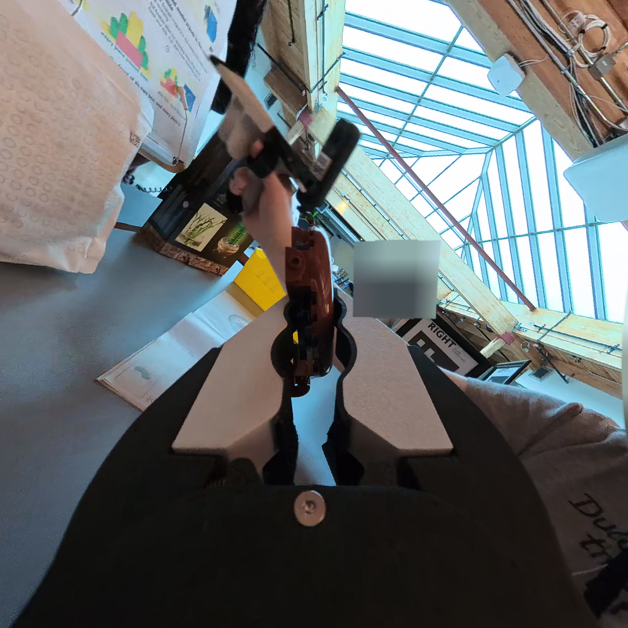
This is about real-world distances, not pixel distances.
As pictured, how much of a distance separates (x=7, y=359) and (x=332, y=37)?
21.713 feet

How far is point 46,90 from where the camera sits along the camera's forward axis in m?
0.212

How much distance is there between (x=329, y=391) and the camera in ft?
2.034

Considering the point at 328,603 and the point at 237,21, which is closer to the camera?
the point at 328,603

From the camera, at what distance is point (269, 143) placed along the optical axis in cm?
30.7

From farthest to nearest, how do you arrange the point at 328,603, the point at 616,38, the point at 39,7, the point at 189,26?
the point at 616,38
the point at 189,26
the point at 39,7
the point at 328,603

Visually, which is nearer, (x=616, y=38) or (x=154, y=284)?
(x=154, y=284)

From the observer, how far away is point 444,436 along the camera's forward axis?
65 millimetres

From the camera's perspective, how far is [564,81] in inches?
76.71

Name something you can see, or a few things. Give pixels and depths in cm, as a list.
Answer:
- instruction sheet (161, 38): 32.9 cm
- yellow bin (260, 285): 67.7 cm
- open booklet (175, 359): 30.2 cm
- brown lego model (307, 302): 11.6 cm
- white paper bag (52, 140): 22.2 cm
- grey desk (56, 345): 21.2 cm

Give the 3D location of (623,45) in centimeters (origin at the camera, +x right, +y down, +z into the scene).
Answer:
(211.6, -182.5, 185.0)

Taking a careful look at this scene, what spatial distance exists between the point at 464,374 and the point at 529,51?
2.576 metres

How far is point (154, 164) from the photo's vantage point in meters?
1.745

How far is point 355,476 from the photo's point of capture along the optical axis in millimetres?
360

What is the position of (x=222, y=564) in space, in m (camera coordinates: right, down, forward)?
(-0.014, 0.040, 0.043)

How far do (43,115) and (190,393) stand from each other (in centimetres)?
27.7

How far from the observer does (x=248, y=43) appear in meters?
0.558

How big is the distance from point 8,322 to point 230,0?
0.502 meters
